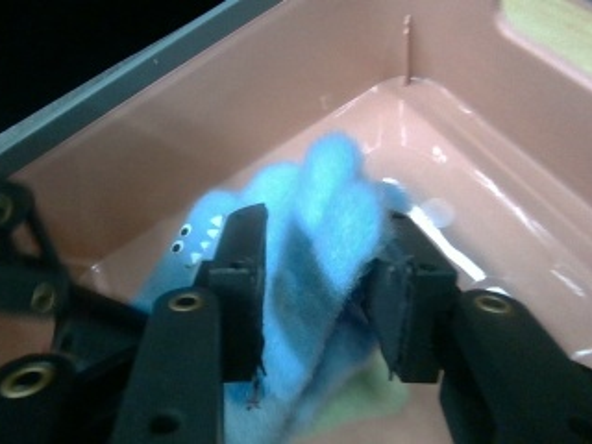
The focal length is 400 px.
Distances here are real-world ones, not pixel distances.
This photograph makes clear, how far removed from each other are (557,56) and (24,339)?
0.848 ft

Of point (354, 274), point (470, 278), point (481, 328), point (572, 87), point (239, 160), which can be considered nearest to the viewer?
point (481, 328)

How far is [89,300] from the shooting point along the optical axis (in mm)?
90

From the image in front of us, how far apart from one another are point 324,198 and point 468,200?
118 millimetres

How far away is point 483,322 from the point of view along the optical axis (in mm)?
67

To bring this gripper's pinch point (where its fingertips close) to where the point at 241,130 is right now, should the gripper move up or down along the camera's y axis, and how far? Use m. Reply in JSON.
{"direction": "up", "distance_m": 0.055}

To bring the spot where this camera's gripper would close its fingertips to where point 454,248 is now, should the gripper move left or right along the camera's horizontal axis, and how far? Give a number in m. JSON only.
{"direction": "right", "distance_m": 0.069}

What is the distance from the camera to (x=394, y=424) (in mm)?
158

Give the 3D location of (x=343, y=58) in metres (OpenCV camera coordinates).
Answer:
(0.024, -0.084, 0.208)

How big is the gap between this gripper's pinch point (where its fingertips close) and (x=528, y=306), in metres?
0.113

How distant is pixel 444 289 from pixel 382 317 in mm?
16

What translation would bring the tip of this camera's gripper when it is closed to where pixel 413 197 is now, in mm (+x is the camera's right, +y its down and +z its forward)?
(55, -19, 90)

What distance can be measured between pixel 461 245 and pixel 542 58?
81mm

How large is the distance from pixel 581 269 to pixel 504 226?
33mm

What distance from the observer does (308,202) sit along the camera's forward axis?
10.6 centimetres

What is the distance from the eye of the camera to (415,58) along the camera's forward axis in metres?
0.219

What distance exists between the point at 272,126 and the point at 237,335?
6.45 inches

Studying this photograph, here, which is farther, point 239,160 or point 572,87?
point 239,160

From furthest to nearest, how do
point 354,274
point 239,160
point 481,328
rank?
point 239,160
point 354,274
point 481,328

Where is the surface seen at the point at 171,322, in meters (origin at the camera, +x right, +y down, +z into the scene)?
(-0.019, 0.016, 0.061)

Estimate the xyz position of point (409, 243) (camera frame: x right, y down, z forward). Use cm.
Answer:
(2.3, 0.4, 8.4)

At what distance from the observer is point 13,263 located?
0.074 metres

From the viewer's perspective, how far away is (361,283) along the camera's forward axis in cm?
9.3

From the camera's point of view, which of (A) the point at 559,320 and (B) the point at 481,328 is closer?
(B) the point at 481,328

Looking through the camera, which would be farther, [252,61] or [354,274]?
[252,61]

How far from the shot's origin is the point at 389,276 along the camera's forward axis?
8.2 cm

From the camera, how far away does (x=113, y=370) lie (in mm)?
60
